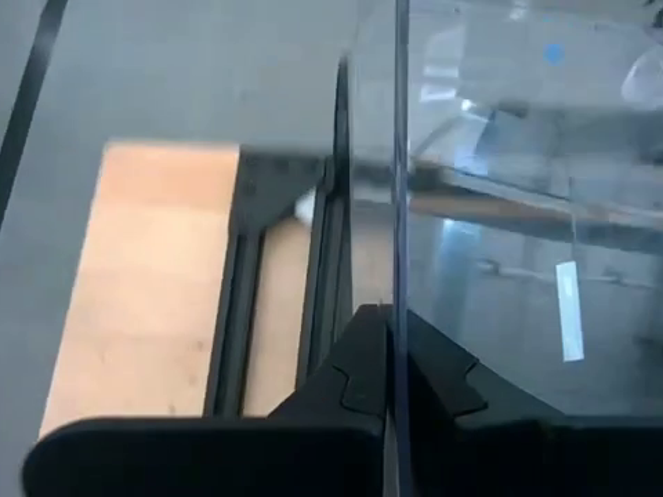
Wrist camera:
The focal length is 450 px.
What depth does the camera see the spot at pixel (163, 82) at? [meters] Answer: Around 0.413m.
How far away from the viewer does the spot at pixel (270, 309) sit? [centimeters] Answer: Approximately 30.4cm.
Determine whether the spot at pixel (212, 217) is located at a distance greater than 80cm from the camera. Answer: Nope
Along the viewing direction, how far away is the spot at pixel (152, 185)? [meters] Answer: The camera is 0.350m from the spot at pixel (152, 185).
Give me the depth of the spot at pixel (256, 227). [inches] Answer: Approximately 12.4in.
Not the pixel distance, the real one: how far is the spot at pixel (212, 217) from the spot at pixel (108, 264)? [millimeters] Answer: I get 83mm.
